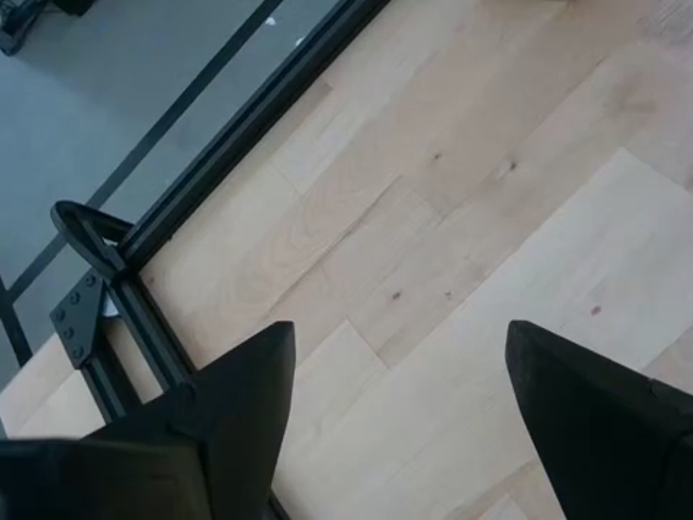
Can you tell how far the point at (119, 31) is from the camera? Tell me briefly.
Its depth is about 1.915 m.

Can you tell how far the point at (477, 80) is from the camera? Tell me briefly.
Its depth is about 0.319 m.

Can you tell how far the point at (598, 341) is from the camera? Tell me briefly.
Its depth is about 0.253 m.

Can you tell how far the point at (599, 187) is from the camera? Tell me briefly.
Its depth is about 0.272 m.

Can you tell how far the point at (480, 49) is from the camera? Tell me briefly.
Its depth is about 0.324 m.

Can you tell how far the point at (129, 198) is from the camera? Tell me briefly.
Its depth is about 1.653 m.

